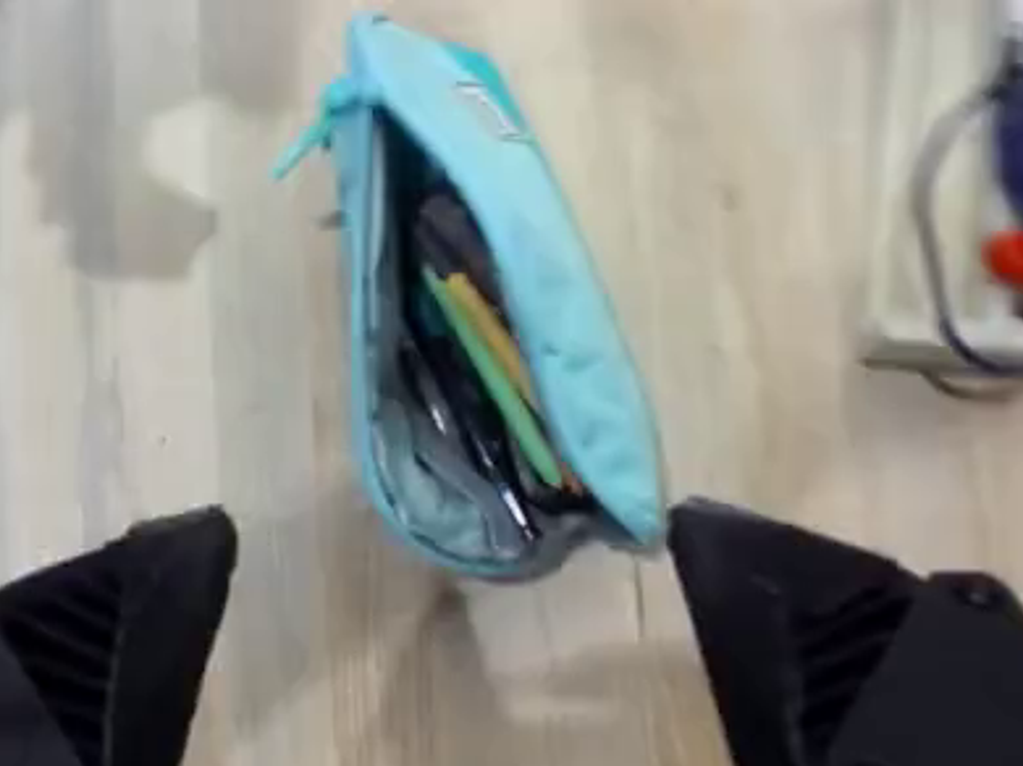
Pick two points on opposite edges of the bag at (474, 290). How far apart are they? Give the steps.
Real span ≈ 9.1 cm
Endpoints: (351, 324), (588, 259)
Apparent span = √((588 - 351)² + (324 - 259)²) = 246 px
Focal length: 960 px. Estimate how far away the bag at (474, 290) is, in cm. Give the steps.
Depth = focal length · real span / apparent span = 960 · 9.1 / 246 = 35.5 cm
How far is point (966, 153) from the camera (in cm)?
35.8
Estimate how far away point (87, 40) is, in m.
0.473
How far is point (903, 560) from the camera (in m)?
0.384
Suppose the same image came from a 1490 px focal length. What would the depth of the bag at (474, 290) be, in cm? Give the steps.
Depth = focal length · real span / apparent span = 1490 · 9.1 / 246 = 55.1 cm
